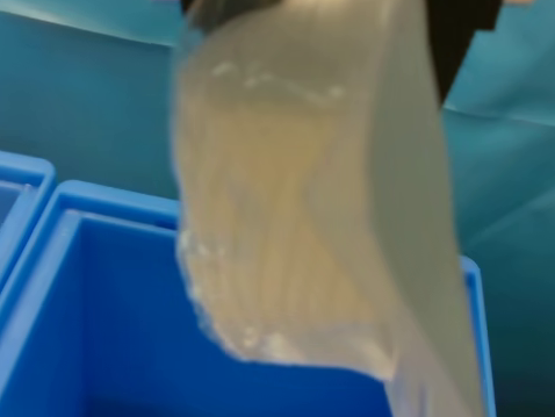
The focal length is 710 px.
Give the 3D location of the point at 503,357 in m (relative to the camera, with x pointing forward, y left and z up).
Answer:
(0.524, -0.166, -0.109)

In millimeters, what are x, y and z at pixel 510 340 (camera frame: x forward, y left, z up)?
(511, -167, -95)

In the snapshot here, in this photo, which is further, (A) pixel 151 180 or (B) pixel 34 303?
(A) pixel 151 180

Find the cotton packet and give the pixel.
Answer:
(311,201)

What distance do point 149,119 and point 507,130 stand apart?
0.201m

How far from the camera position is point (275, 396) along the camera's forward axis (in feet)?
1.033

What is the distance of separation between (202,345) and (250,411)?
49 mm

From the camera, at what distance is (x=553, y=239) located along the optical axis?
448 millimetres

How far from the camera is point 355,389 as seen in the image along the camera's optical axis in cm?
30.3

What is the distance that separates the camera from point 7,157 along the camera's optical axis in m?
0.258

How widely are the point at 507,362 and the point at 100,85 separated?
348mm

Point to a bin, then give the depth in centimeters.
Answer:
(67,316), 26.1 centimeters

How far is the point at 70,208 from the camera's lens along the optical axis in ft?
0.817

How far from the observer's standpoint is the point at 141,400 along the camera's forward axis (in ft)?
1.074

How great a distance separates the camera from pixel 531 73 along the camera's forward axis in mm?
373

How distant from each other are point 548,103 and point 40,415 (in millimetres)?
294

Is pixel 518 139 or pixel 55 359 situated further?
pixel 518 139

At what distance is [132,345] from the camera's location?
300 mm

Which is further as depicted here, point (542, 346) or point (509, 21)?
point (542, 346)
